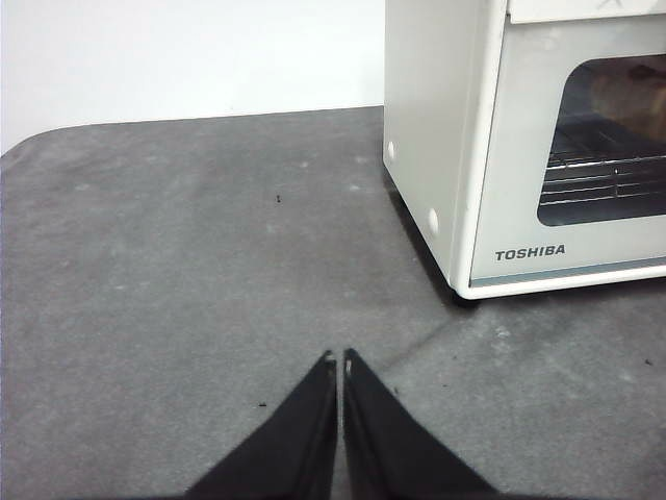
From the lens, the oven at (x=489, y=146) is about 22.8 centimetres away.
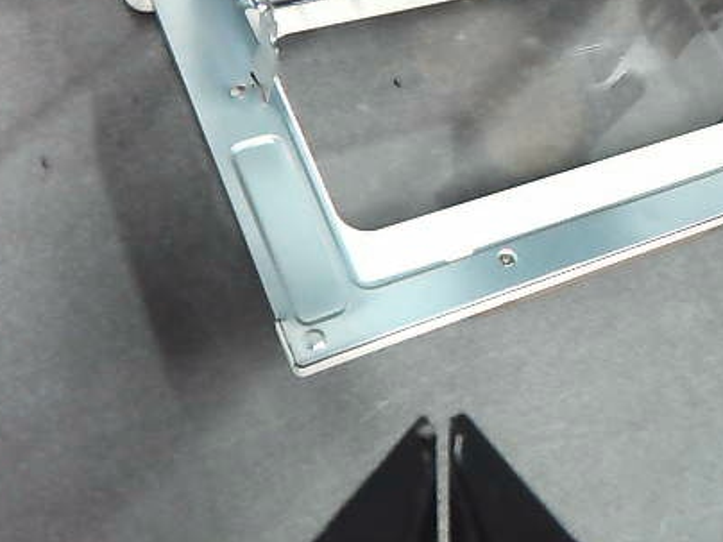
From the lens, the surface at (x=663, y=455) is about 31.5 centimetres away.
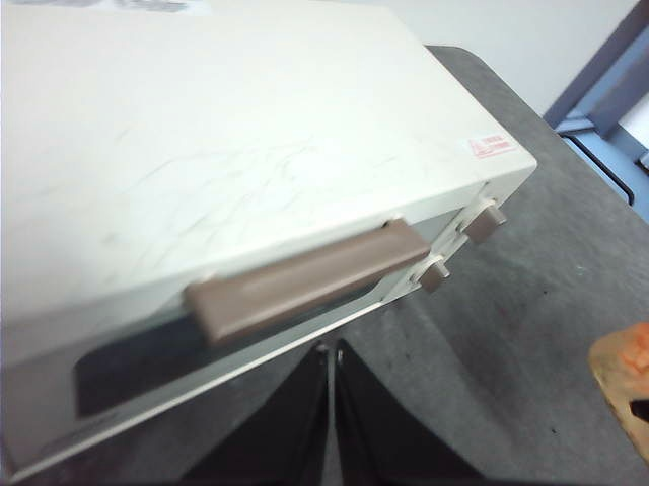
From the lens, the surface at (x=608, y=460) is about 46.5 centimetres away.
